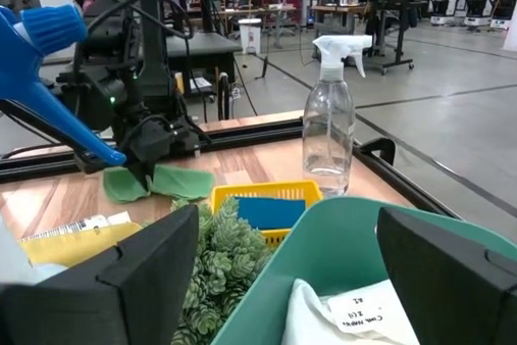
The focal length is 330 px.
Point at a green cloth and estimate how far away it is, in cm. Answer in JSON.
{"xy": [182, 183], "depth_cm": 61.6}
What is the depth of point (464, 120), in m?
3.135
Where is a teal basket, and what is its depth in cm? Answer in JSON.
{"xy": [326, 254], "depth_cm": 35.1}
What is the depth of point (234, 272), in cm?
26.7
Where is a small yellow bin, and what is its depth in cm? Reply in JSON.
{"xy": [302, 190], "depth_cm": 49.1}
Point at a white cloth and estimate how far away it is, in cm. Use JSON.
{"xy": [313, 319], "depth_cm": 27.2}
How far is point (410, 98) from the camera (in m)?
3.757
